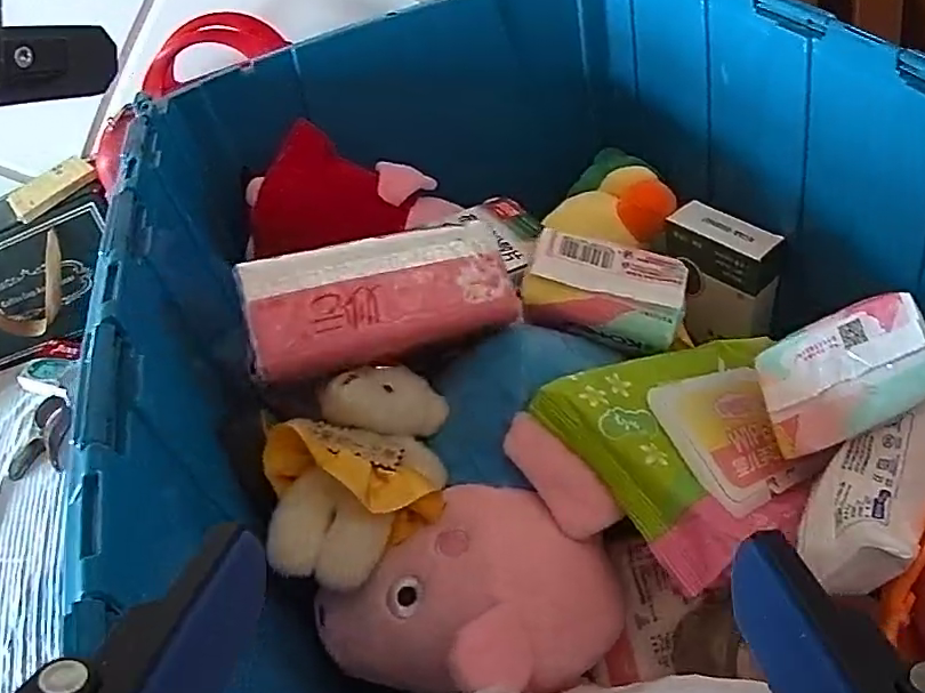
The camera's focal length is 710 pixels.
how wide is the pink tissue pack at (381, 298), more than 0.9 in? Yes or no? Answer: yes
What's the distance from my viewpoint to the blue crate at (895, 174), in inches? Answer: 12.6
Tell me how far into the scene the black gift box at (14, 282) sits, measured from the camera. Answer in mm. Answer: 694
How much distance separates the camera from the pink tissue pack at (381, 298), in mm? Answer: 294
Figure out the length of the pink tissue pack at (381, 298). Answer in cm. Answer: 11.5
